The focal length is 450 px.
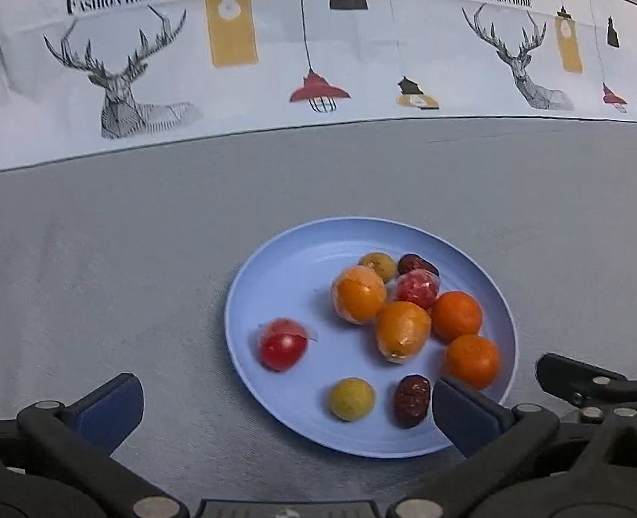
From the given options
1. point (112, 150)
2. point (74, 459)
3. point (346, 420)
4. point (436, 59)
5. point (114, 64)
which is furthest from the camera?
point (436, 59)

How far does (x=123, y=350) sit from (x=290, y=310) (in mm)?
119

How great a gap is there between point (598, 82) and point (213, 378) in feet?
2.900

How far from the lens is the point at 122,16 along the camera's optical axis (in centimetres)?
48.5

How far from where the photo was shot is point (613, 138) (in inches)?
23.81

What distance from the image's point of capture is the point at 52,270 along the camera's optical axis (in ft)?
1.051

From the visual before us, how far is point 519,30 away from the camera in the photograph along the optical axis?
2.122ft

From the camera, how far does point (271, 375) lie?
0.886 feet

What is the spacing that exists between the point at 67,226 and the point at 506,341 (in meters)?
0.374

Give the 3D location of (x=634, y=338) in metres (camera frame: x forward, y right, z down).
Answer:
(0.316, 0.279, 0.067)

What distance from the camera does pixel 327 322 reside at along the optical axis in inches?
12.12

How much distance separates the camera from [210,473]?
0.731 feet

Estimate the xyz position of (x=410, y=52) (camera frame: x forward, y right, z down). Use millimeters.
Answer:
(598, 138, -302)

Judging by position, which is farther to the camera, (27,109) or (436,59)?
(436,59)

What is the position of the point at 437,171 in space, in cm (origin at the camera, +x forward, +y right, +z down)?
(46.3, 12.8, -9.4)

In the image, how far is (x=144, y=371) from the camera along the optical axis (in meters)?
0.267

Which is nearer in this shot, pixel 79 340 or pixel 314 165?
pixel 79 340

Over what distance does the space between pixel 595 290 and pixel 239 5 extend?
1.767 ft

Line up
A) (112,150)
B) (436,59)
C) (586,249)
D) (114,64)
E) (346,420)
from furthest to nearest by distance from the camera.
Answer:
(436,59) > (114,64) > (112,150) > (586,249) > (346,420)

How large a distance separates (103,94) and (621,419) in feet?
1.929

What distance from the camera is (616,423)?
78 millimetres

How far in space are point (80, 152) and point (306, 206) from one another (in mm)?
267

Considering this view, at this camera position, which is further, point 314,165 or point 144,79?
point 144,79
